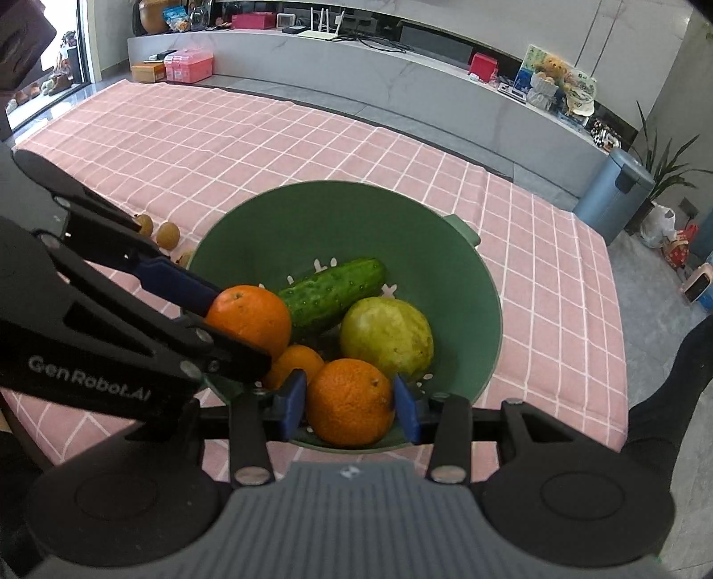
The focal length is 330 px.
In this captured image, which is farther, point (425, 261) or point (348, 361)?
point (425, 261)

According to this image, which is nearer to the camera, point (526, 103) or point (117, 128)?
point (117, 128)

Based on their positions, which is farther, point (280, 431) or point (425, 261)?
point (425, 261)

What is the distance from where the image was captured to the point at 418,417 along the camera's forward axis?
98 millimetres

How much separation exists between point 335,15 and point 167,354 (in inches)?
78.70

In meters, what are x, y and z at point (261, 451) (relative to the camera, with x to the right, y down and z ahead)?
(-0.020, 0.033, 0.065)

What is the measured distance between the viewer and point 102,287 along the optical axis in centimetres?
7.6

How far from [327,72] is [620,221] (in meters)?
1.562

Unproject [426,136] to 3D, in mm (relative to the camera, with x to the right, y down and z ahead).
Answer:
(343, -761, 1389)

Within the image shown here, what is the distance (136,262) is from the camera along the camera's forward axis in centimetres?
12.8

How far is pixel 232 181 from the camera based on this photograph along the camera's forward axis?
1.165 feet

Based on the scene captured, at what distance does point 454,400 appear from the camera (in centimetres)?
9.7

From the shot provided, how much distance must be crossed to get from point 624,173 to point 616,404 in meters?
1.176

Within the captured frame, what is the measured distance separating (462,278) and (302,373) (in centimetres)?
14.6

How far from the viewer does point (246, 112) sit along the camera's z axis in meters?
0.469

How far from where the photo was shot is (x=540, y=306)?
0.316m

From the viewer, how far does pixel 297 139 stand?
428mm
